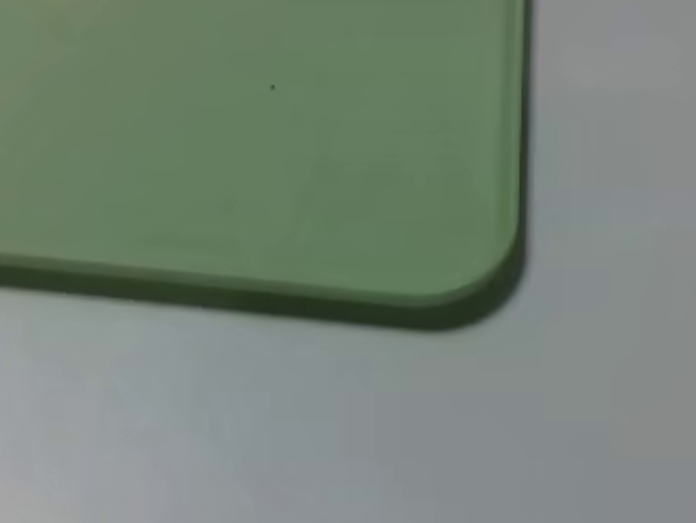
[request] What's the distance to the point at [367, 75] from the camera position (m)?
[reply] ~0.45 metres
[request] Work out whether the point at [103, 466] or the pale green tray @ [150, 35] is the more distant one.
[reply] the pale green tray @ [150, 35]
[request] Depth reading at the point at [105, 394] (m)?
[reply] ~0.38 metres
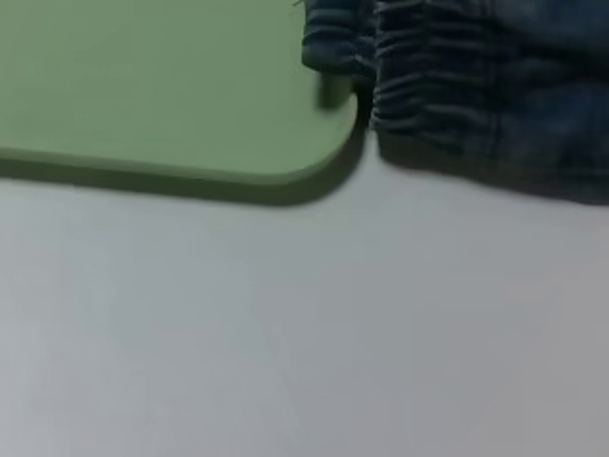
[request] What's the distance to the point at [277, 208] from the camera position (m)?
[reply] ~0.40 metres
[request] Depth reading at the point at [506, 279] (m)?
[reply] ~0.40 metres
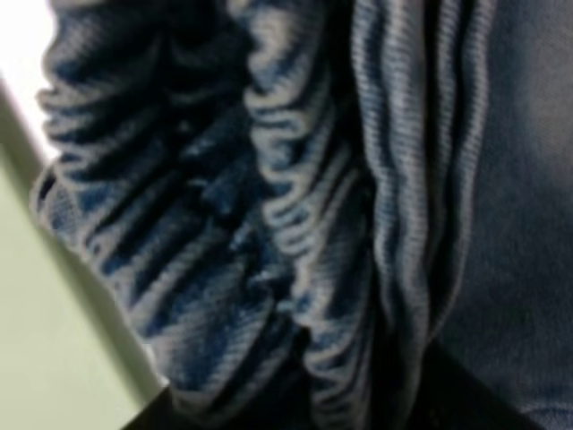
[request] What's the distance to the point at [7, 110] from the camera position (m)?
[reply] ~0.19 metres
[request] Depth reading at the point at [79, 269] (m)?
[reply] ~0.21 metres
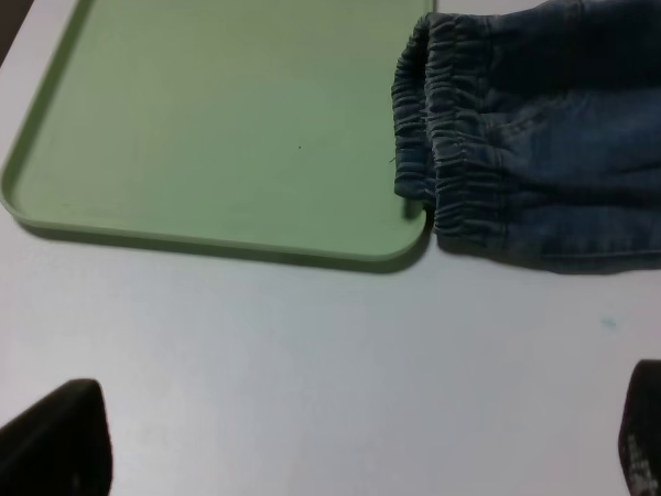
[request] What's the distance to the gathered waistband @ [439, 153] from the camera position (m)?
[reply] ~0.39 metres
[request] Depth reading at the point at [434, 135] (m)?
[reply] ~0.40 metres
